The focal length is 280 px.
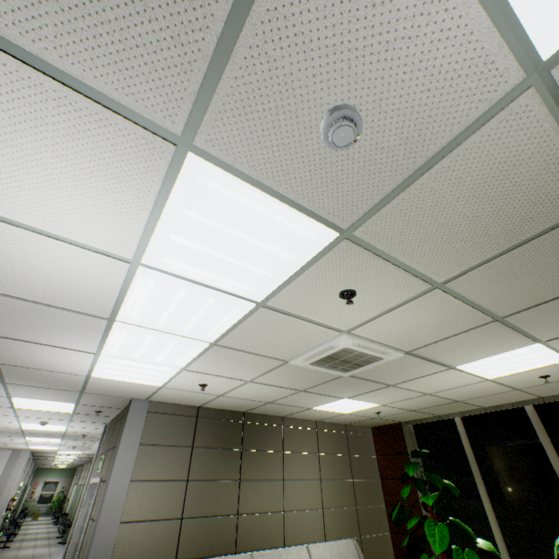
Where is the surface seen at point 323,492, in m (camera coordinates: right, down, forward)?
(0.96, 4.63, 6.08)

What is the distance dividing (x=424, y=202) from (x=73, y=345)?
357 centimetres

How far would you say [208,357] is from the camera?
133 inches

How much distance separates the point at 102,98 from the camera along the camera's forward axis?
111 centimetres

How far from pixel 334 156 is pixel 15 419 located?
9.02 meters

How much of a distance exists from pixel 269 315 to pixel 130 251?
1246 millimetres

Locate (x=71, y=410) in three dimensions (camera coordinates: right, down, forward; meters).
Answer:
(-4.23, 2.65, 5.67)

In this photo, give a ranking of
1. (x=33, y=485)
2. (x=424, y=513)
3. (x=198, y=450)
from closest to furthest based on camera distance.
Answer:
(x=198, y=450) < (x=424, y=513) < (x=33, y=485)

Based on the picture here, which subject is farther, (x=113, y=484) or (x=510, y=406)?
(x=510, y=406)

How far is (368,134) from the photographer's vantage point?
1223 millimetres

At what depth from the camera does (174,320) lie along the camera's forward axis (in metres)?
2.61

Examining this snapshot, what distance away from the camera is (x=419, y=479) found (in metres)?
5.93

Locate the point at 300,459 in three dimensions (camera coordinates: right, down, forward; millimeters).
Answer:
(451, 3963, 6141)

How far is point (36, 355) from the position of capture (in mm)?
3279

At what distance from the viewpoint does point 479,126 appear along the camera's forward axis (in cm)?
121

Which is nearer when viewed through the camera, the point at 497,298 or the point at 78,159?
the point at 78,159

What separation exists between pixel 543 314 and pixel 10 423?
10.4m

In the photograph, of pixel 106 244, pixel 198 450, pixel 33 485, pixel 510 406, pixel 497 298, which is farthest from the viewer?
pixel 33 485

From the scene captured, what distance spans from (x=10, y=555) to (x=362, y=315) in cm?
1614

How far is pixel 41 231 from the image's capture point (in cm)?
169

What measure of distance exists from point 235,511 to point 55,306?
4813mm

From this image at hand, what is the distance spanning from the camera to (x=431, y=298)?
7.61ft

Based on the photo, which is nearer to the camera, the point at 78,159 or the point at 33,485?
the point at 78,159
